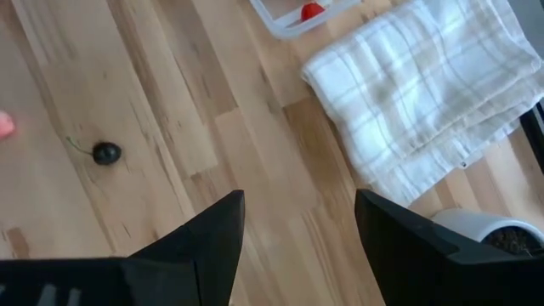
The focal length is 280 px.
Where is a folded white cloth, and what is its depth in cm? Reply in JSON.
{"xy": [425, 93], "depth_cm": 30.9}
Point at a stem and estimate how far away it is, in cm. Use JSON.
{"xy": [78, 149], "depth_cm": 28.8}
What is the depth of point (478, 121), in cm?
30.7
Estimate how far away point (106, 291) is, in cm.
3.6
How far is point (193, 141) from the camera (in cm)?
30.2
